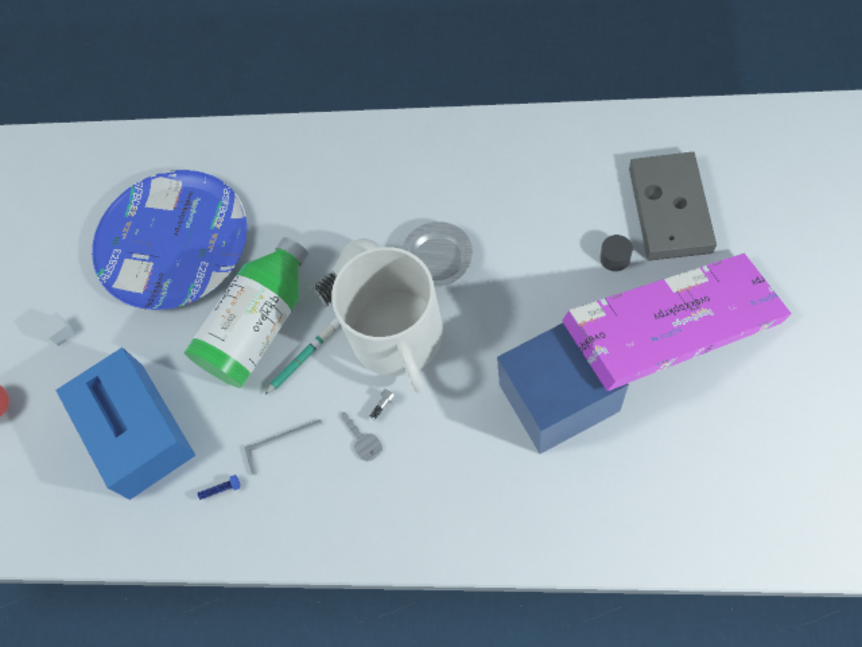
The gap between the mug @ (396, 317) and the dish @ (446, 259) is 0.7 centimeters.
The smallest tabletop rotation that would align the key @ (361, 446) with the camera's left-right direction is 54 deg.
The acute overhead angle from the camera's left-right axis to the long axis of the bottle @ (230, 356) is 61 deg.
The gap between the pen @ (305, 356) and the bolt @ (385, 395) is 8.0 centimeters.
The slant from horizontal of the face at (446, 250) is 0 deg.
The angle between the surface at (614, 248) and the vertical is 90 deg.
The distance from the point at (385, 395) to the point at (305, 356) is 9.2 centimeters.
